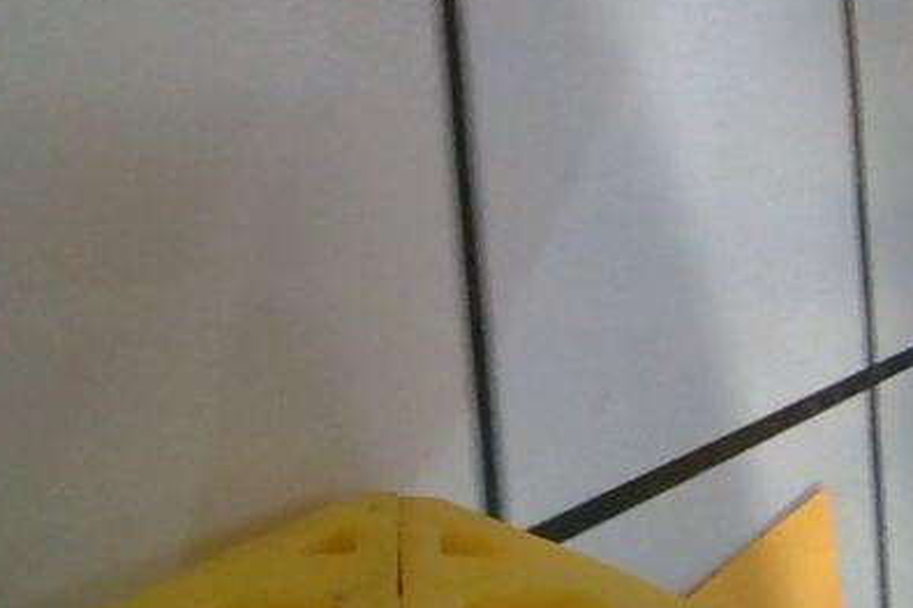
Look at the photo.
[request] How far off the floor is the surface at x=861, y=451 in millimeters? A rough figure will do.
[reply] 0
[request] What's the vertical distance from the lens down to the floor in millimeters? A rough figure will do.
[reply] 77
